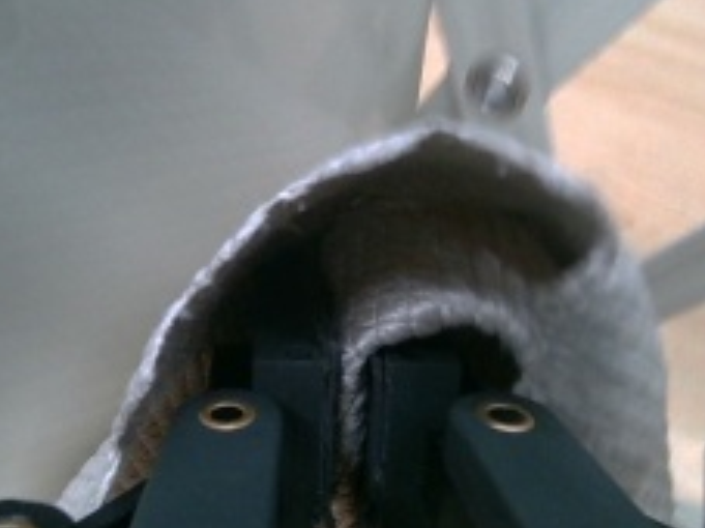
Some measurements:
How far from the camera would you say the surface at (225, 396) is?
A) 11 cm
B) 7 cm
B
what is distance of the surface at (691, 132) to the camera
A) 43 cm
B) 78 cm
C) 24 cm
C
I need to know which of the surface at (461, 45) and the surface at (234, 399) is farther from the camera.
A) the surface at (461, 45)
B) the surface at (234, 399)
A
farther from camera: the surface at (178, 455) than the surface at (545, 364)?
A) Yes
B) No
B
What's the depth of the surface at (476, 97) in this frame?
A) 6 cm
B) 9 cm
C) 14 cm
B
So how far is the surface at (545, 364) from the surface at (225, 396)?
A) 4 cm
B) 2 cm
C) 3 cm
A
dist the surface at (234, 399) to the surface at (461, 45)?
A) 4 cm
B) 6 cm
B
